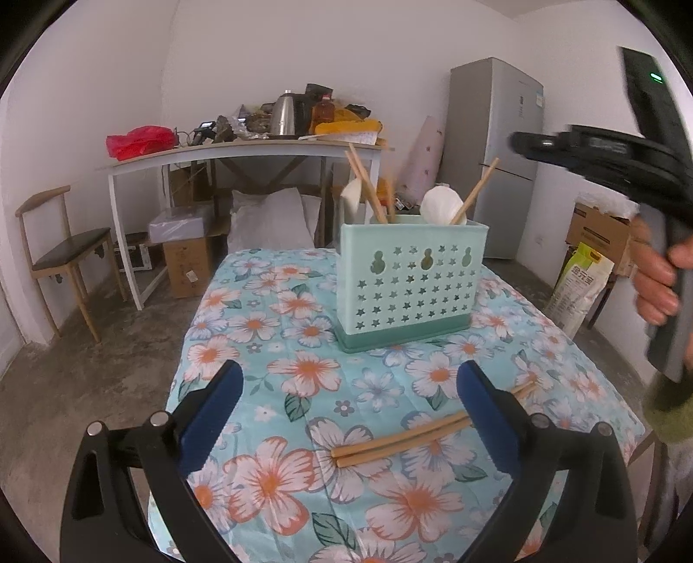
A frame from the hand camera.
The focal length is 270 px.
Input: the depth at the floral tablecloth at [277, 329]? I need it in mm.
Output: 302
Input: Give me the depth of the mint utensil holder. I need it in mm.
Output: 279
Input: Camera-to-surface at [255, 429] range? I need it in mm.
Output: 183
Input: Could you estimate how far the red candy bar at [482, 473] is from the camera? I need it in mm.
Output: Can't see any red candy bar
